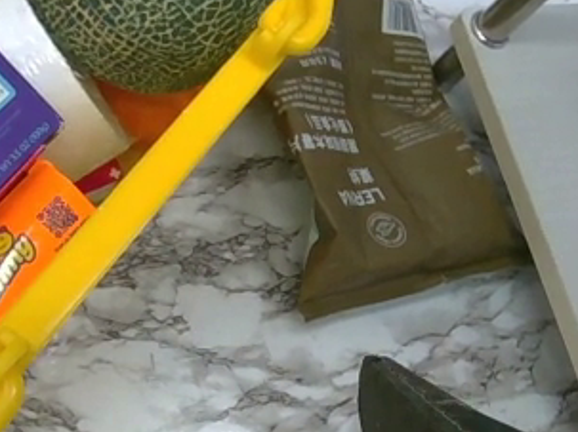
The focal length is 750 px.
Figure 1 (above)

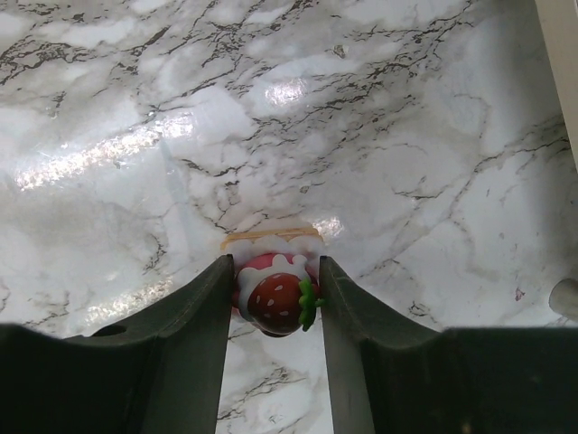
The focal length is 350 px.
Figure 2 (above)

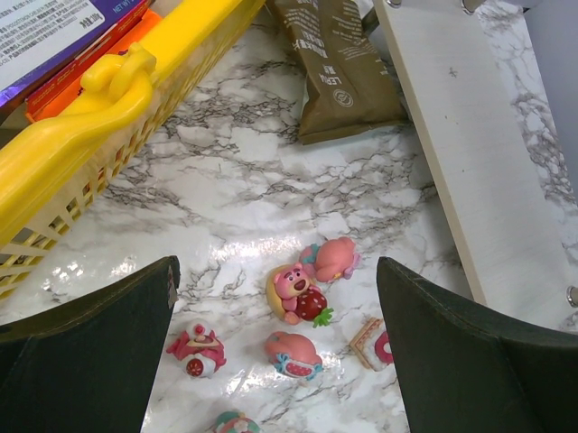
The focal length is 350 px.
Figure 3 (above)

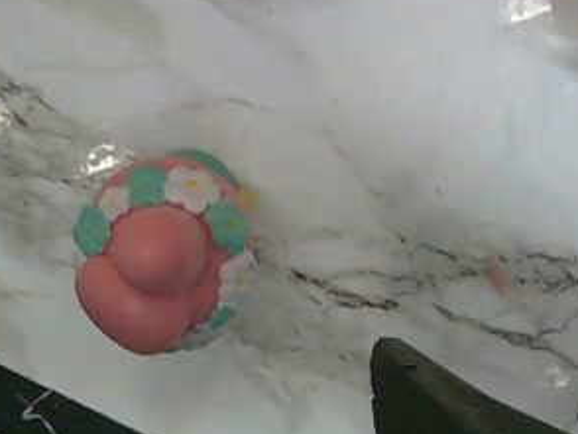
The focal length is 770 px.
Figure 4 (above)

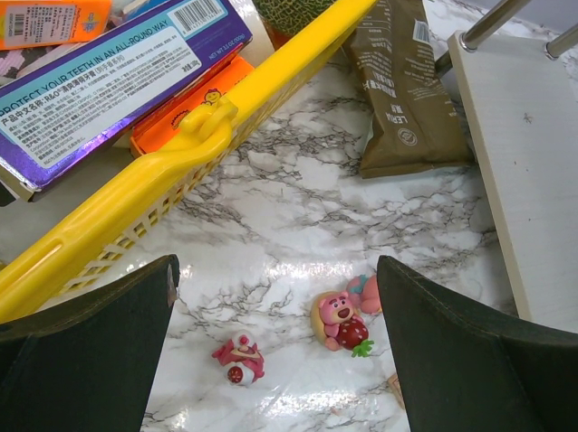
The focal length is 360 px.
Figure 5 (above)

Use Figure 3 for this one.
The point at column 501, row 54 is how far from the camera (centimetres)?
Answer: It's 68.0cm away.
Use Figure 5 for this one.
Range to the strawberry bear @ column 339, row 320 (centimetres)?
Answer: It's 36.1cm away.
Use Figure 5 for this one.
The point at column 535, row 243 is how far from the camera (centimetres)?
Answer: Maybe 42.7cm.
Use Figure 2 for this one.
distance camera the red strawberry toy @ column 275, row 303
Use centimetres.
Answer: 12.9cm.
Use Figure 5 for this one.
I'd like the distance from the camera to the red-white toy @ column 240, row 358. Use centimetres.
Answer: It's about 31.3cm away.
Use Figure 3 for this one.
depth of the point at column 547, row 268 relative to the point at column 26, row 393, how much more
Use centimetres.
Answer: The gap is 42.5cm.
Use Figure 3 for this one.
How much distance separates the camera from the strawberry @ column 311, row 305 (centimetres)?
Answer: About 34.0cm from the camera.
